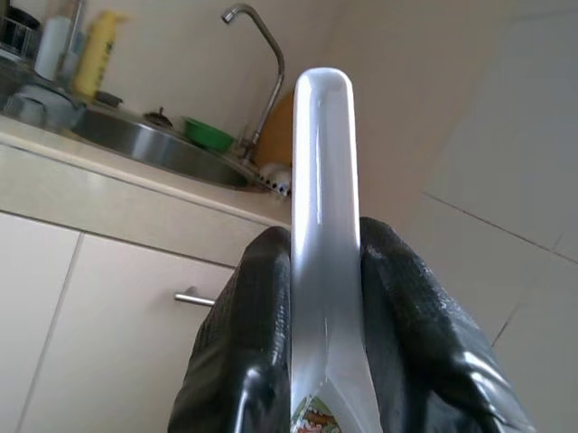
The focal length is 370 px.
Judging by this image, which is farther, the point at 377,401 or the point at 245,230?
the point at 245,230

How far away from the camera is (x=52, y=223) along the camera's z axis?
0.43 meters

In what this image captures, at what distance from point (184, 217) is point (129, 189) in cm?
7.6

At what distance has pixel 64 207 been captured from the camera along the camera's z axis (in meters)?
0.43

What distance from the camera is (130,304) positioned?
1.651 feet

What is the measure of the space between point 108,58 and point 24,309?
0.65 m

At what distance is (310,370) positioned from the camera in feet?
0.28

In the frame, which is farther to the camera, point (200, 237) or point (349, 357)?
point (200, 237)

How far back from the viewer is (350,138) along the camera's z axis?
98 millimetres

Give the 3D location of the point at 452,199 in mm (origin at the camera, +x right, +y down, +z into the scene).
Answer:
(227, -16, 505)

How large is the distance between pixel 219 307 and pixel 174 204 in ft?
1.40

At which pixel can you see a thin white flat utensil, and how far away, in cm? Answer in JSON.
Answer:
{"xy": [322, 226], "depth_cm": 8.8}

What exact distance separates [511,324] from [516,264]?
65mm

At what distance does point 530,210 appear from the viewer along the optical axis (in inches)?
16.05

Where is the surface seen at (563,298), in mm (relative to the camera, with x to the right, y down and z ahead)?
(266, 84, 351)

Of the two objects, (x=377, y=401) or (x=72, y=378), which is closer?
(x=377, y=401)

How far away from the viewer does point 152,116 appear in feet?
3.05

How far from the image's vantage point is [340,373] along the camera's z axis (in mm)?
86
